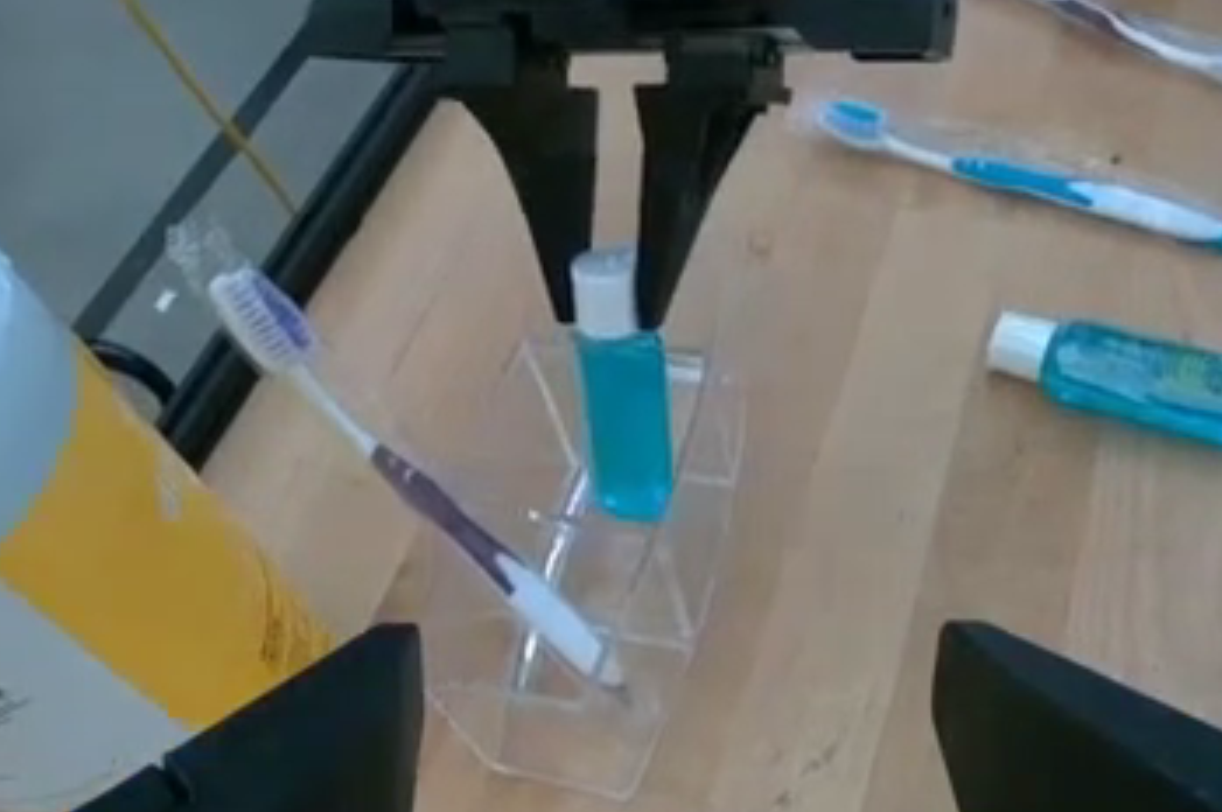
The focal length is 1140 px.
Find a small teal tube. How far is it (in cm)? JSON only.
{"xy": [1157, 383], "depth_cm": 38.9}
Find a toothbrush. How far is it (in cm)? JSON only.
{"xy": [852, 120], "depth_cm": 50.3}
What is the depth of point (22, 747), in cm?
27.7
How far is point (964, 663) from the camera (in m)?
0.100
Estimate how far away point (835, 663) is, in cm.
37.4
